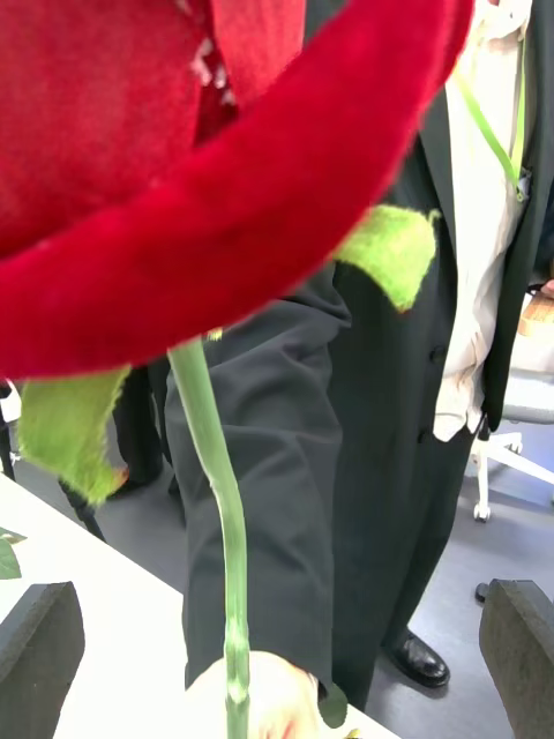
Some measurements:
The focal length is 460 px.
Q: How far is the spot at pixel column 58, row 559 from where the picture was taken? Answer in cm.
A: 57.3 cm from the camera.
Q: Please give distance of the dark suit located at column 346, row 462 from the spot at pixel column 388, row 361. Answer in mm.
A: They're about 143 mm apart.
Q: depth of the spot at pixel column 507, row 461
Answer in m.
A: 1.980 m.
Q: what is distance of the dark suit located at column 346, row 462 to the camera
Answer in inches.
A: Estimated at 22.4 in.
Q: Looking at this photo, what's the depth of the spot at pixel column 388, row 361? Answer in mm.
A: It's about 508 mm away.
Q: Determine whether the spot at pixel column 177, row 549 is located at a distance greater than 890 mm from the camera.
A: yep
